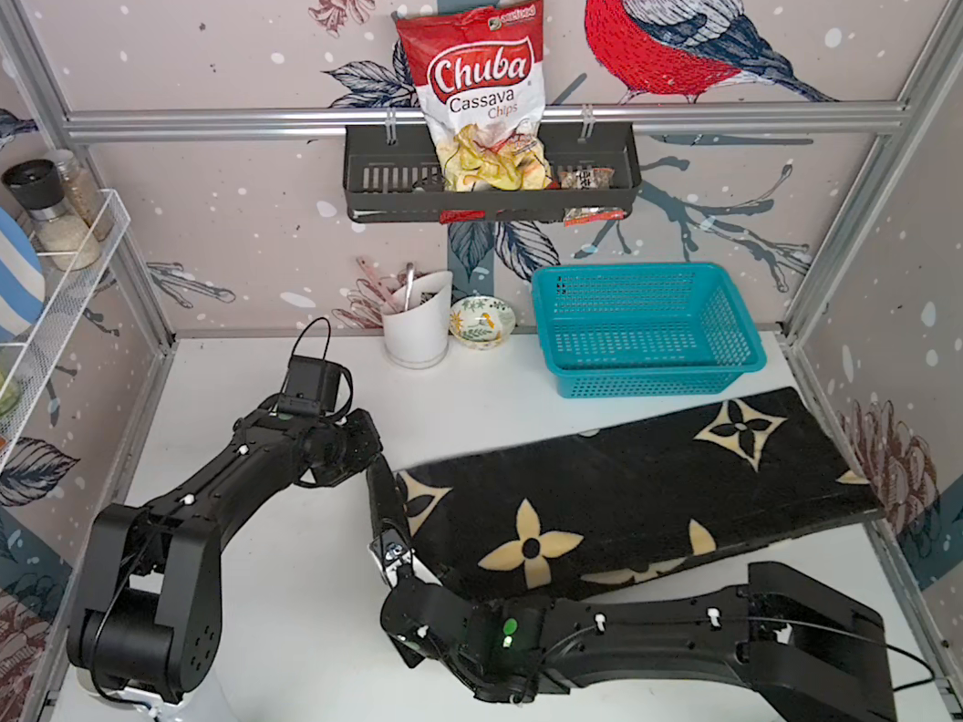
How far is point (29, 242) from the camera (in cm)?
83.0
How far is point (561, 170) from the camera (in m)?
0.948
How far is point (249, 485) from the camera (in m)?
0.590
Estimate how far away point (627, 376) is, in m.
1.179
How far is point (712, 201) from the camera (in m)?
1.107
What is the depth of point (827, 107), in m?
0.968
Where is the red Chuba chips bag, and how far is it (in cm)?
(477, 75), 81.1 cm
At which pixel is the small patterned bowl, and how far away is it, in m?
(478, 322), 1.235 m
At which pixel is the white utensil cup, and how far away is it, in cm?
(417, 321), 109.4 cm
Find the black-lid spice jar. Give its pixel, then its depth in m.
(36, 185), 0.796 m
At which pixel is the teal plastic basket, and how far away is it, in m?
(633, 328), 1.243 m
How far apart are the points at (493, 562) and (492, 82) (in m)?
0.628
